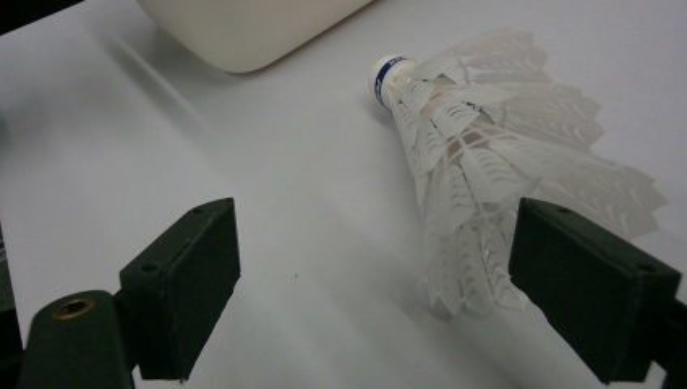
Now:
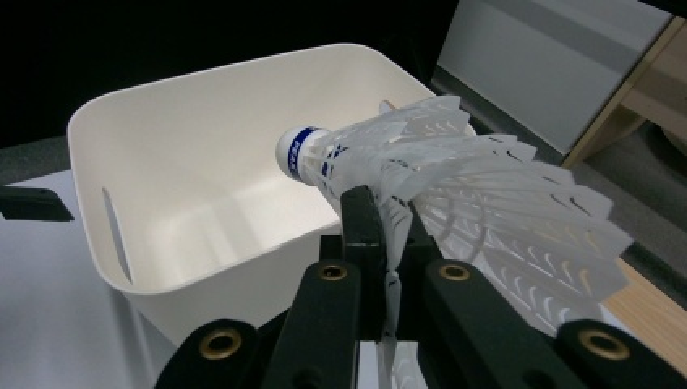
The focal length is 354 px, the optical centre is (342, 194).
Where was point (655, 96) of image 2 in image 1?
out of view
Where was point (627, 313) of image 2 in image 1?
out of view
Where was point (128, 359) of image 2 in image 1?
[157, 103]
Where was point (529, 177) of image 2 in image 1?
moved
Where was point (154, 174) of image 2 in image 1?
out of view
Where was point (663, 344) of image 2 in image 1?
out of view
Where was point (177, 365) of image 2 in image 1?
on the gripper
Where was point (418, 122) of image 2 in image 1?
moved
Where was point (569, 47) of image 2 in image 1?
out of view
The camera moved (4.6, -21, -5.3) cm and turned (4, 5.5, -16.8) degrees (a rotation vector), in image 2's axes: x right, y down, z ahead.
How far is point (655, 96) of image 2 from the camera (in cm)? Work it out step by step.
Match in image 1: out of view, so can't triangulate
Depth ≈ 108.1 cm
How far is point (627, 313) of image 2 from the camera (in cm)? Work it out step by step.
Match in image 1: out of view, so can't triangulate
Depth ≈ 35.9 cm
